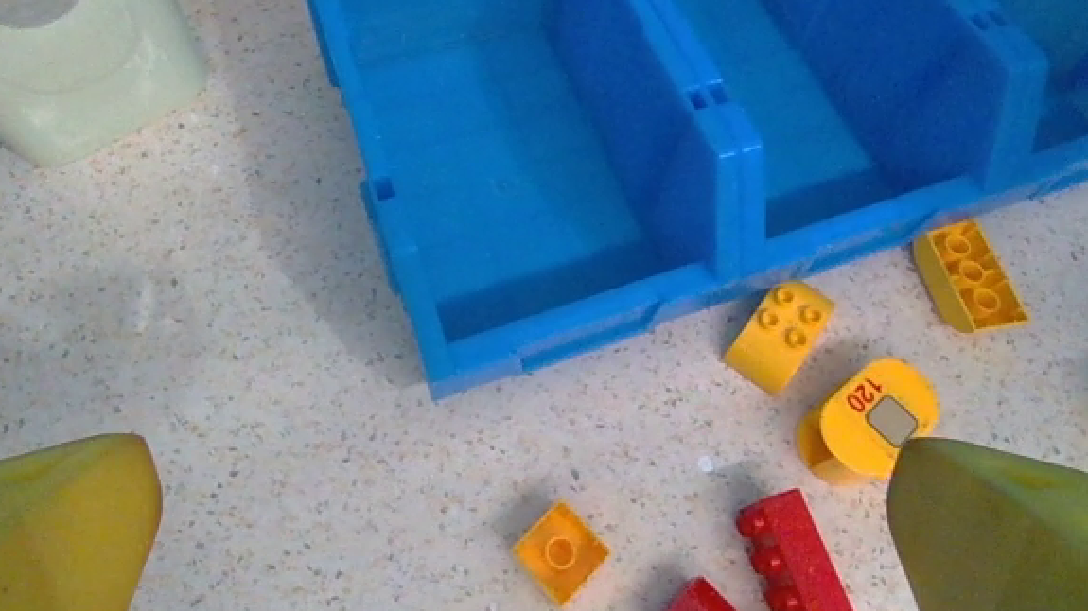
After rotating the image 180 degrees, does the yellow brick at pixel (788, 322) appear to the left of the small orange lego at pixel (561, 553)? yes
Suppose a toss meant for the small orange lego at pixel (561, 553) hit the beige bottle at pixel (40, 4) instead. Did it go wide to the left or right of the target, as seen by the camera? left
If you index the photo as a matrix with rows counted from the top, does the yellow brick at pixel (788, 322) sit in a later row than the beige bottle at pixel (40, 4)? yes
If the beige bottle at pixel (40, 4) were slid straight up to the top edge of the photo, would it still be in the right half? no
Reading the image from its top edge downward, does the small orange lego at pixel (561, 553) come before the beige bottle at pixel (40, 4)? no
